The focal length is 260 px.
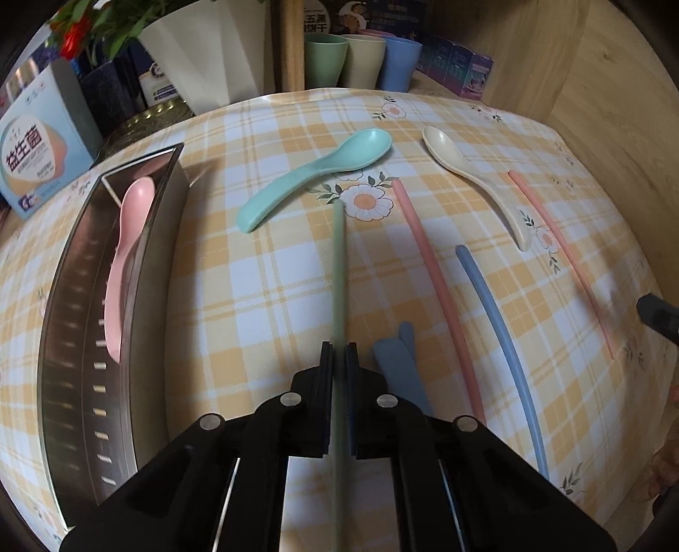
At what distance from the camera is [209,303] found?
0.139 meters

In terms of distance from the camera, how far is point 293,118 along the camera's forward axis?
23.5cm

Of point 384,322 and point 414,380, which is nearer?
point 414,380

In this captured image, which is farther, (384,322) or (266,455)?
(384,322)

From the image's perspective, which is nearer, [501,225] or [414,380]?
[414,380]

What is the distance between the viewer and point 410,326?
13.8 cm

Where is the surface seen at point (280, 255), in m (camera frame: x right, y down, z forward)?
(-0.035, -0.016, 0.157)

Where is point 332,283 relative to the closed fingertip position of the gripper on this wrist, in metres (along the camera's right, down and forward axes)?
(-0.003, -0.034, 0.019)

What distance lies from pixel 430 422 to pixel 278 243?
5.20 inches

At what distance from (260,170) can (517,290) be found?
0.219m

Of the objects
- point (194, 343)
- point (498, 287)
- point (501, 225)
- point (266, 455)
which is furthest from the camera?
point (501, 225)

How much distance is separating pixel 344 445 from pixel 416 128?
30.1 centimetres

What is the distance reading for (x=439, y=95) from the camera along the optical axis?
378mm

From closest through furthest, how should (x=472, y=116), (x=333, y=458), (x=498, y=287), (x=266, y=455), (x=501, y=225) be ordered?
(x=266, y=455) → (x=333, y=458) → (x=498, y=287) → (x=501, y=225) → (x=472, y=116)

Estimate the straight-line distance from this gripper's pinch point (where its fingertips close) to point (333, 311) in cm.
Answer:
2.2

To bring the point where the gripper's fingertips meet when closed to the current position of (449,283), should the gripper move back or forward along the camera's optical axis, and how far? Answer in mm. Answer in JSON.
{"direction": "forward", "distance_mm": 23}

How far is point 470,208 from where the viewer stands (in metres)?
0.189

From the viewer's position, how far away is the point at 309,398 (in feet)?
0.270

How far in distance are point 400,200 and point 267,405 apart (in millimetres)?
165

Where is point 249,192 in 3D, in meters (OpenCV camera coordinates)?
(-0.067, -0.068, 0.183)

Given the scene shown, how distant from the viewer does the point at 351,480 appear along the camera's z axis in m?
0.099

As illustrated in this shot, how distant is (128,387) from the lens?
0.254 ft

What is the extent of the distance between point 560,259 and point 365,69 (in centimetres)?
35.2

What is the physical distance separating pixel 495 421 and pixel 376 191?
176 mm

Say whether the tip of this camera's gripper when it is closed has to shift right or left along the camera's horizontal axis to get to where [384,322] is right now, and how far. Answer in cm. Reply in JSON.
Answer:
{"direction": "right", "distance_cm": 2.6}

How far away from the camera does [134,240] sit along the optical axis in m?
0.141

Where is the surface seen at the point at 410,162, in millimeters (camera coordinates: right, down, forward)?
(65, -108, 212)
